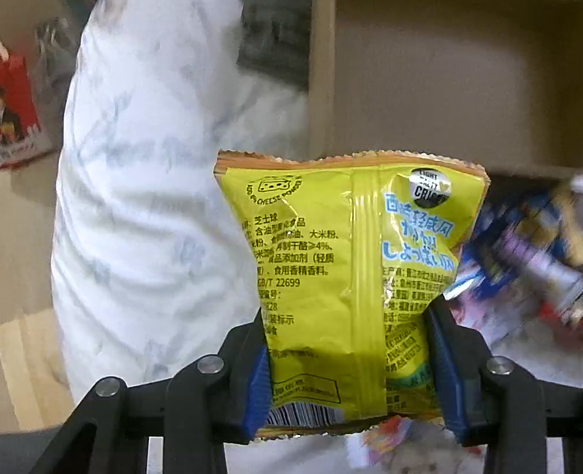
The distance from the camera to the point at 454,24 is 0.270 metres.
The point at 359,318 is at a depth of 0.084 metres.
Measured from the camera, the point at 453,56 is 0.273 metres away.
The point at 429,185 is at a depth of 0.091 metres.
The distance separating the point at 453,56 and the point at 546,87 is roughly 0.119 metres.
